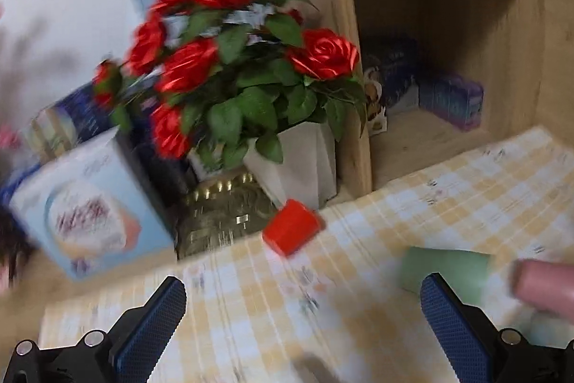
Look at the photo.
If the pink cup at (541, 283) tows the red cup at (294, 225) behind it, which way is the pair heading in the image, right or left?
Right
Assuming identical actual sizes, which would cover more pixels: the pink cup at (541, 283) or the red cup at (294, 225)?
The pink cup
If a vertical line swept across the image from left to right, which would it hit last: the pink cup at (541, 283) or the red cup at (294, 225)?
The pink cup
